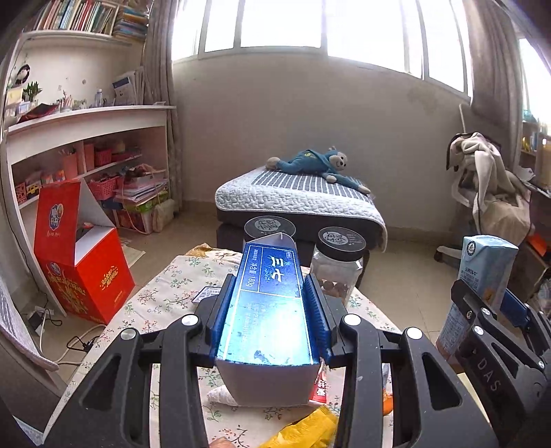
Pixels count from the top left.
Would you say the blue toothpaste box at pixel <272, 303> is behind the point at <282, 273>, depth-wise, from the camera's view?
no
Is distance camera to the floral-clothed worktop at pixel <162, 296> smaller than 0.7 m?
yes
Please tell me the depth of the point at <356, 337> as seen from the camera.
0.065 m
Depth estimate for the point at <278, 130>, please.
1.100 m
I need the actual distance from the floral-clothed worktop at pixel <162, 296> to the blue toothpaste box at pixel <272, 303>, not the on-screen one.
0.408 m
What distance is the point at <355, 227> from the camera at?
0.611 m
